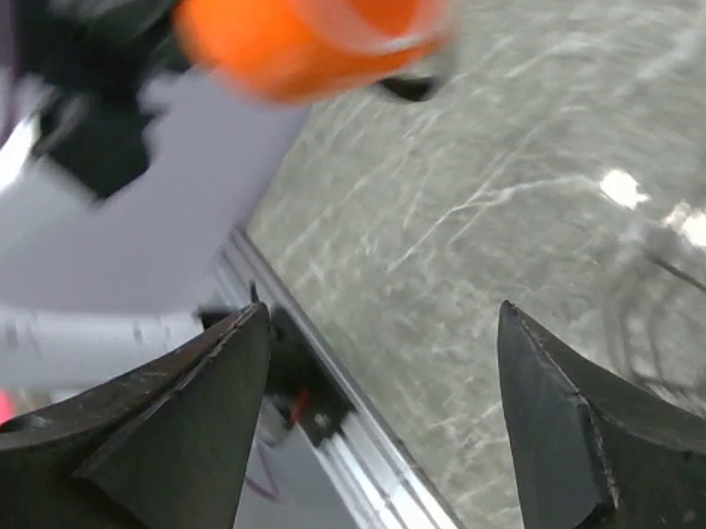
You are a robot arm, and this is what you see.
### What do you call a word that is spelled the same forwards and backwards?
A palindrome

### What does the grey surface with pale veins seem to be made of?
It looks like polished marble or a marble-patterned material.

### How much distance separates the camera from the grey marble table seen at 540,172, in millimetres? Tell me briefly.
About 541 mm.

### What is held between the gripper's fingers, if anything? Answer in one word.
Nothing

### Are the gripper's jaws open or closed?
The gripper is open, with a wide gap between its two jaws.

